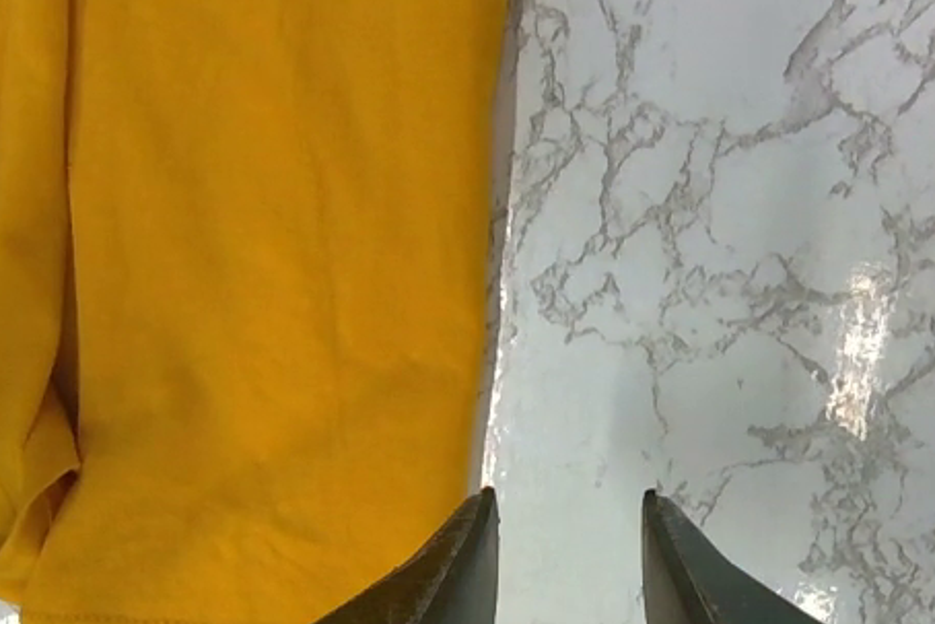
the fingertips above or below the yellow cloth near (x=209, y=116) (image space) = below
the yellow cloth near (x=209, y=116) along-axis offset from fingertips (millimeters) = 94
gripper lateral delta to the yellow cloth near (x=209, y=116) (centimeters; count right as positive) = -8.5
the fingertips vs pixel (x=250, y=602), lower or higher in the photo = higher
